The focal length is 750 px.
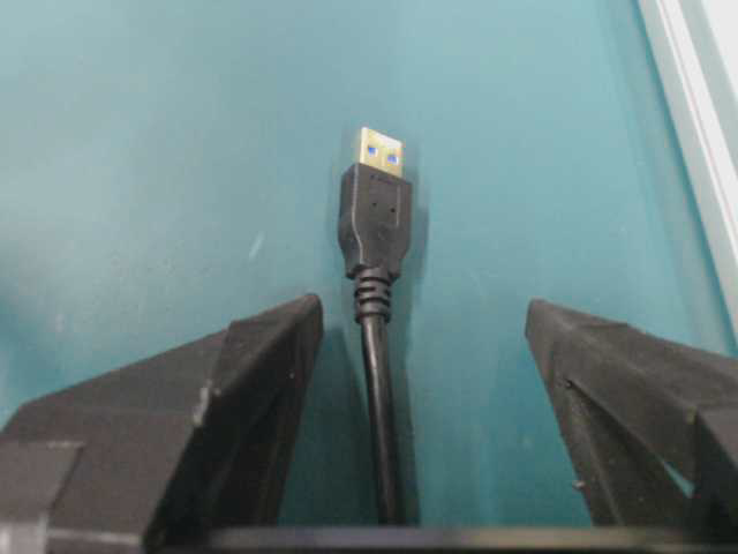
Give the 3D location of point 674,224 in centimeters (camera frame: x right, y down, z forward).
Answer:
(7.3, -1.5, 17.7)

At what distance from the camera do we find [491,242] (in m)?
0.17

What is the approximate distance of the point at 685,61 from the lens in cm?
19.2

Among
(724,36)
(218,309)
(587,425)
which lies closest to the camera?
(587,425)

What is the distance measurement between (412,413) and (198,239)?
0.06 metres

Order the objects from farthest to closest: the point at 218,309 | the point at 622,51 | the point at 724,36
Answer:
the point at 622,51, the point at 724,36, the point at 218,309

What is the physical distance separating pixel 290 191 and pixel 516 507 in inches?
3.35

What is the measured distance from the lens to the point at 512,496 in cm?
16.2

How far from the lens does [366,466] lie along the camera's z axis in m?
0.16

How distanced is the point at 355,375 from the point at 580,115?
0.287 ft

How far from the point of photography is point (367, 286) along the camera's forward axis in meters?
0.16

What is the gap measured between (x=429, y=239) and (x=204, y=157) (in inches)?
2.15

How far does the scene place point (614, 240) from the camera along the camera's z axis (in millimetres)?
173

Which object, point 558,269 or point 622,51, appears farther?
point 622,51

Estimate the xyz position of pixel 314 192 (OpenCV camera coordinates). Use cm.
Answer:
(-1.1, -2.1, 16.9)

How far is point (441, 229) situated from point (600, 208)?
0.130 ft

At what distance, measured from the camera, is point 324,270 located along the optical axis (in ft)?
0.53

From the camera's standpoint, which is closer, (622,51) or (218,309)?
(218,309)

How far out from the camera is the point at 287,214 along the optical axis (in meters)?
0.17

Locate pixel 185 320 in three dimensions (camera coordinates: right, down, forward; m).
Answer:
(-0.037, 0.007, 0.153)

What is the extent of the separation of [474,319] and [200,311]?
57 millimetres

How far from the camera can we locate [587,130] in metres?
0.19

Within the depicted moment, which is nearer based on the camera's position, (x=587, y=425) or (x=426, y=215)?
(x=587, y=425)
